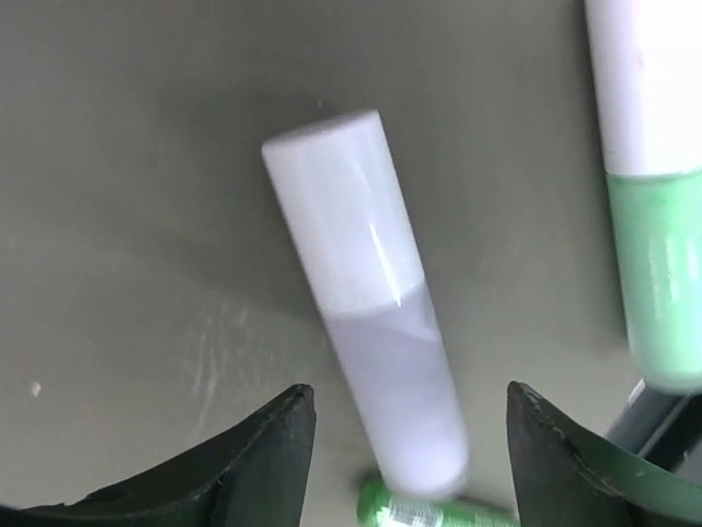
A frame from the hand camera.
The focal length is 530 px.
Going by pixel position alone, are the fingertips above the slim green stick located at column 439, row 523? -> Yes.
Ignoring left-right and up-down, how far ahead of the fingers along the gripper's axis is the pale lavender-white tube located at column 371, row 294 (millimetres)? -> That'd be 14 millimetres.
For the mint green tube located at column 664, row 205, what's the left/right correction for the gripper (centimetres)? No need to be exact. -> It comes to 7 centimetres right.
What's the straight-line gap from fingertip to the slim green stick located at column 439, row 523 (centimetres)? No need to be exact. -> My estimate: 7 centimetres.
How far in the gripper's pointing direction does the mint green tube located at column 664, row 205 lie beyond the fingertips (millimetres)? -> Close to 36 millimetres.
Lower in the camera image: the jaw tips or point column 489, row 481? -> Point column 489, row 481 is lower in the camera image.
